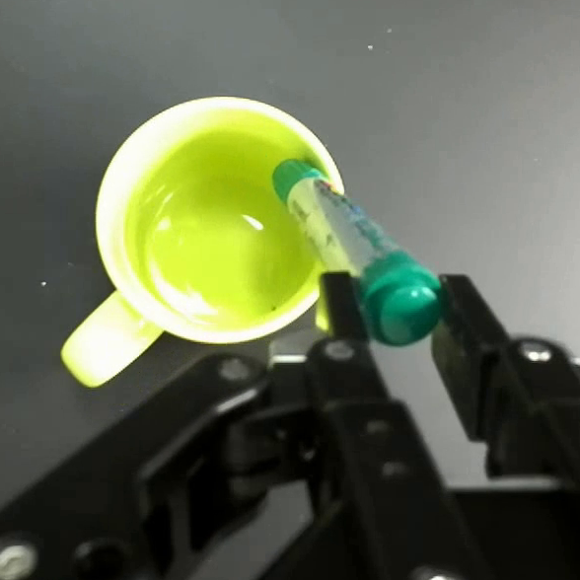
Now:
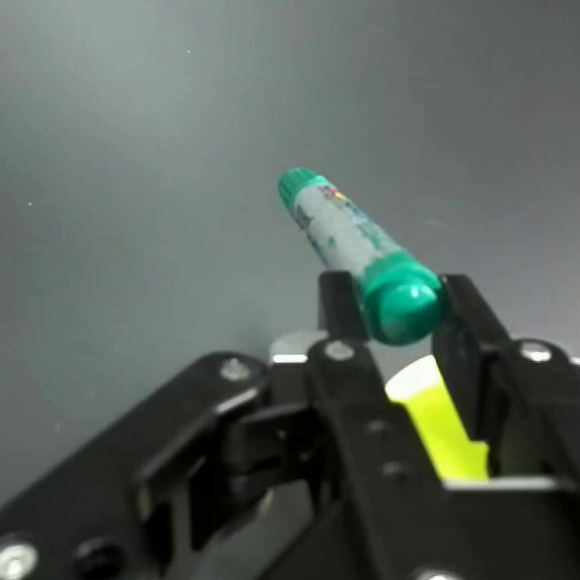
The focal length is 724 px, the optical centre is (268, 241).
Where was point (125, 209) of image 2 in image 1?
out of view
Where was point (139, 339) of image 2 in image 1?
[40, 49]
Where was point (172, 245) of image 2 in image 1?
out of view
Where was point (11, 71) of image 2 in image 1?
out of view
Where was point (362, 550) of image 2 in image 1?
on the gripper
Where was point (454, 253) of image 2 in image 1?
out of view
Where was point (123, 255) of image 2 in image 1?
out of view
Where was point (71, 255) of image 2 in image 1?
out of view
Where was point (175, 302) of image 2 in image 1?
[72, 9]
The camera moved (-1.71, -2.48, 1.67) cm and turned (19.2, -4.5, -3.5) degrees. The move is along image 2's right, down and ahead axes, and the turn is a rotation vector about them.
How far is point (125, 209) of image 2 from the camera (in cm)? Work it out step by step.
Same point in image 1: out of view, so can't triangulate
Estimated depth ≈ 38.5 cm
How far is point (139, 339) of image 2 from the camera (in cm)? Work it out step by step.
Same point in image 1: (40, 49)
Lens distortion: small
Without the rotation = (40, 49) rotated by (-19.2, 4.5, 3.5) degrees = (112, 286)
Parallax in y = 286 − 339 = -53 px
Pixels from centre = 286 − 241 = 45 px
Depth = (focal length × move down − pixels from centre × move ahead) ÷ parallax = (724 × (-2.48) − 45 × 1.67) ÷ (-53) = (-1795.52 − 75.15) ÷ (-53) = -1870.67 ÷ (-53) = 35.3 cm
